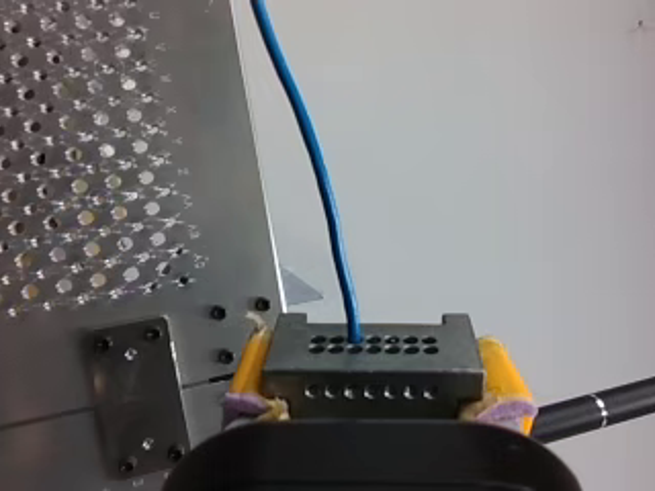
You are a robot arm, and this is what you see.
Check whether the distance from the camera to the small screwed metal plate at 136,393 is below 18 cm.
no
Which is the far one, the spot at 623,352 or the spot at 181,107?
the spot at 623,352
The spot at 531,256 is how far from the camera in cm?
116.5 cm
How far does the small screwed metal plate at 136,393 sit from the spot at 117,332 in cm?
4.2 cm
Depth of the spot at 117,332 from the viewer in cm?
40.1 cm
How distant is the spot at 623,352 from the spot at 531,256 in cm?
29.3 cm
